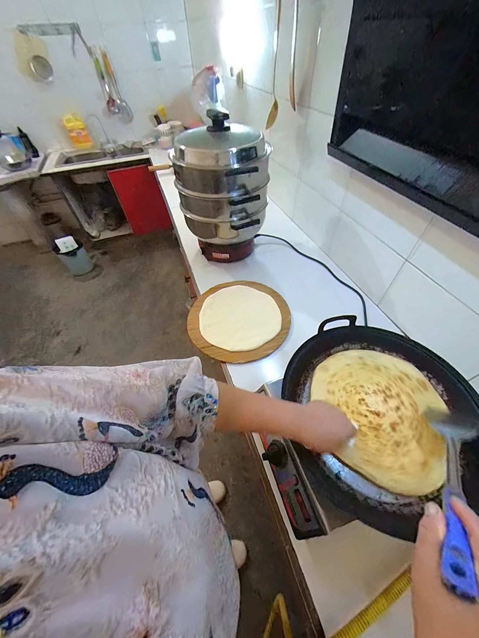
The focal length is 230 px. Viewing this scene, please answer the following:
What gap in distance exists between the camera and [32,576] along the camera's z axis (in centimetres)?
13.4

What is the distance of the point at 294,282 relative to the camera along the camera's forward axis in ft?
4.216

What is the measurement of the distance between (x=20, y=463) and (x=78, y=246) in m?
2.540

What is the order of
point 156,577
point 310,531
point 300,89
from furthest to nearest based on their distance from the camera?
point 300,89 > point 310,531 > point 156,577

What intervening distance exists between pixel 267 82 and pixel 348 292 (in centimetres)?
131.1

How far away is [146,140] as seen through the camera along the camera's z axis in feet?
7.447

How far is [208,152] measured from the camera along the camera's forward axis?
0.722 metres

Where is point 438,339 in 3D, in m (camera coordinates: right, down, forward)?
(0.610, 0.064, 0.719)

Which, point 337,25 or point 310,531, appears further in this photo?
point 337,25

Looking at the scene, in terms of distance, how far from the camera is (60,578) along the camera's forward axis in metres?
0.144

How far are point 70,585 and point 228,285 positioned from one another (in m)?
0.854

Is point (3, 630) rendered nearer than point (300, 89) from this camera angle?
Yes

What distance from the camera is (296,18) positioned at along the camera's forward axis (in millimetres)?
746

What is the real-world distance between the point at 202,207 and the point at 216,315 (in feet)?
1.282

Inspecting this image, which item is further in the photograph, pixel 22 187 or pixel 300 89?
pixel 22 187

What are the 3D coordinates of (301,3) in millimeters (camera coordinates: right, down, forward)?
(188, -958, 713)

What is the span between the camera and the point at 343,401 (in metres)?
0.497

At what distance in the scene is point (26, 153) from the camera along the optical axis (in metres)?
1.938

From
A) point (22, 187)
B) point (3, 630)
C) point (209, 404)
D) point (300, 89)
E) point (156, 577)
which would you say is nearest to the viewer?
point (3, 630)

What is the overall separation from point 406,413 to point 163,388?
1.561 feet

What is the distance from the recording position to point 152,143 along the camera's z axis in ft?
7.456

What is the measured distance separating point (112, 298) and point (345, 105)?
215.2 centimetres

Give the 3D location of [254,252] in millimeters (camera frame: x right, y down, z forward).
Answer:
(73, -332, 1178)
